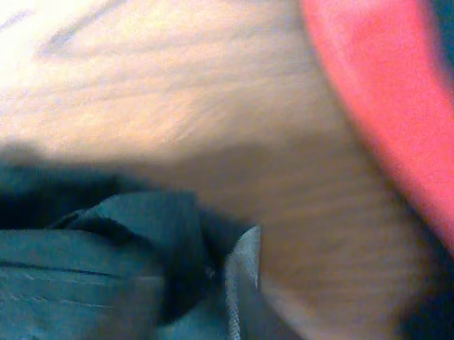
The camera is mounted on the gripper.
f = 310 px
Q: What is the forward (approach-axis) distance from the jaw tips to the dark fabric at 46,253?
A: 5.4 centimeters.
Q: How far do the fingertips need to slide left or right to match up with the dark fabric at 46,253?
A: Left by 7.6 centimeters.
